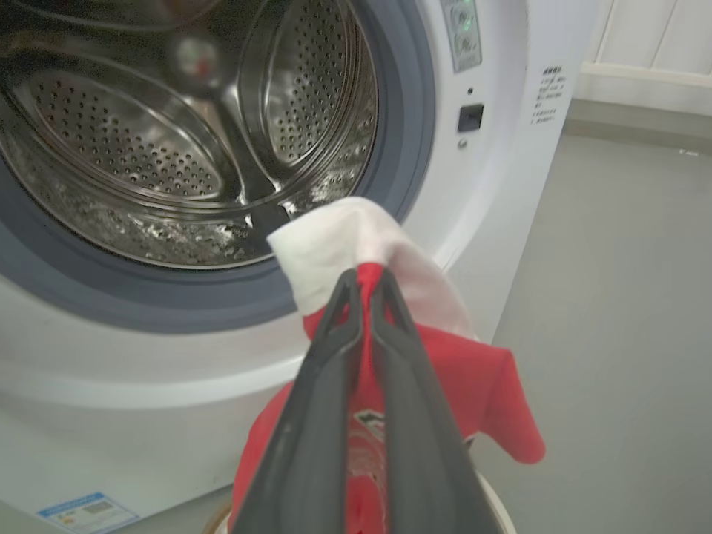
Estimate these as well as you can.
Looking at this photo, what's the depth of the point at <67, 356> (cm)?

32.6cm or so.

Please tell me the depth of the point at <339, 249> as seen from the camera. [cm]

10.7cm or so.

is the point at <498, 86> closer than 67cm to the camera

yes

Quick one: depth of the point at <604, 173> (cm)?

Around 117.9cm.

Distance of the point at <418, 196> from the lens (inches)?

Roughly 13.9in from the viewpoint.

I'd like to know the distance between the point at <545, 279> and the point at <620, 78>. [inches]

Close to 47.4in.

